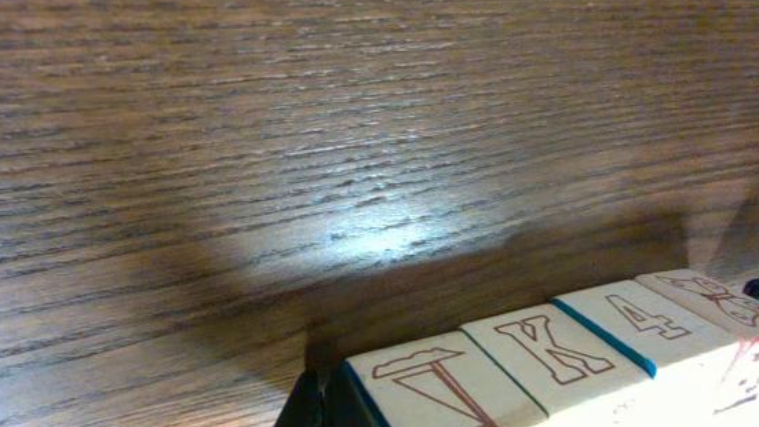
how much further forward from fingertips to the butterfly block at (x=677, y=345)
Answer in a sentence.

The remaining forward travel before the fingers are even with the butterfly block at (x=677, y=345) is 0.9 cm.

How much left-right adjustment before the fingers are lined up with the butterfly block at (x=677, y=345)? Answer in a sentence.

The lateral shift required before the jaws line up with the butterfly block at (x=677, y=345) is 8.0 cm right.

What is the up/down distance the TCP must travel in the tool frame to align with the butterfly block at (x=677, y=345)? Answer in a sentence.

The up/down offset of the butterfly block at (x=677, y=345) from the tool axis, in the end effector's frame, is 0.5 cm up.

